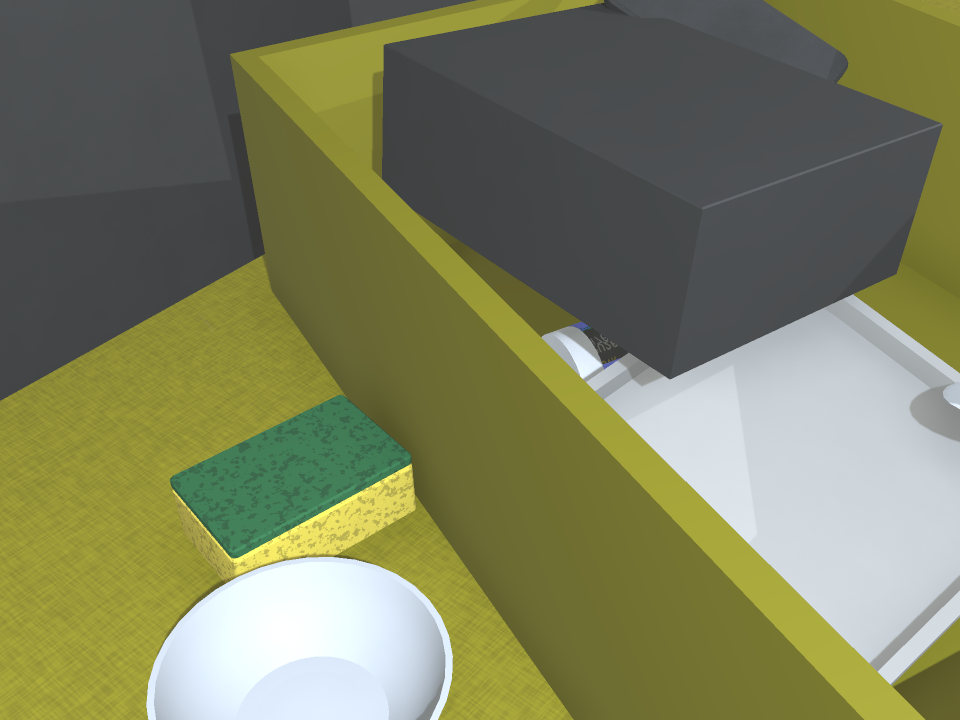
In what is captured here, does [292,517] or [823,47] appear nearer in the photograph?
[292,517]

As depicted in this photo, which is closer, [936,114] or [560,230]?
[560,230]

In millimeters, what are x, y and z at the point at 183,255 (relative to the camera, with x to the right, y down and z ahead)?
(-250, -88, 935)

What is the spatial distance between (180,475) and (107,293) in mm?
376

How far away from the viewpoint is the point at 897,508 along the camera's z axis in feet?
1.771

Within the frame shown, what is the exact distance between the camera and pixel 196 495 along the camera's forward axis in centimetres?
55.0

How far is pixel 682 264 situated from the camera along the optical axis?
1.602 ft

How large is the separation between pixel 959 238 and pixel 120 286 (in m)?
0.625

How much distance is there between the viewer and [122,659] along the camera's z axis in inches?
20.48

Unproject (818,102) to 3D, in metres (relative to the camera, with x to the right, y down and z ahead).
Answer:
(0.177, -0.135, 0.582)

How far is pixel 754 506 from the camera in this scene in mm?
538

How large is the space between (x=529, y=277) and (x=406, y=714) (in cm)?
22.7

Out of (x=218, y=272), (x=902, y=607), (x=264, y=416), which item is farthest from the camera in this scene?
(x=218, y=272)

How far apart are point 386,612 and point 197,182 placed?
0.523 meters

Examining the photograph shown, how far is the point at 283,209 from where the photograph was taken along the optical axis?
26.24 inches

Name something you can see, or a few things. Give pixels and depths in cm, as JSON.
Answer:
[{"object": "box", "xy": [652, 174], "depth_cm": 49.4}]

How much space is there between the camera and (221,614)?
50.1cm

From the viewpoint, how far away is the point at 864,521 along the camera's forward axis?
535 mm
